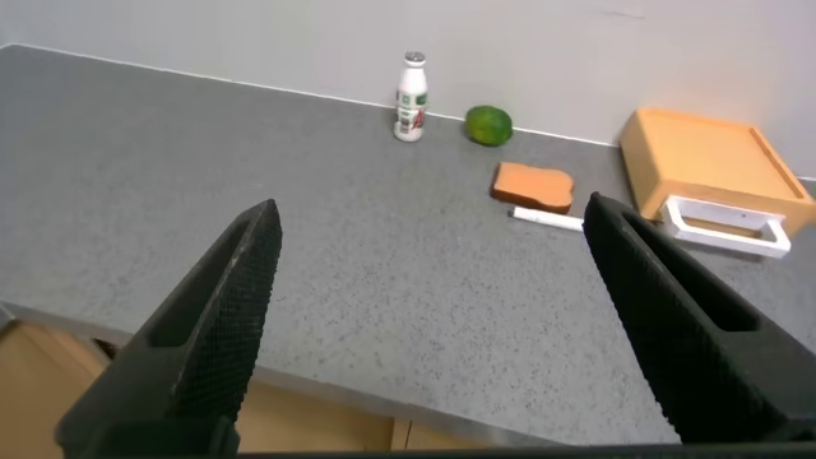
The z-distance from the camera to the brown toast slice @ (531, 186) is 24 inches.
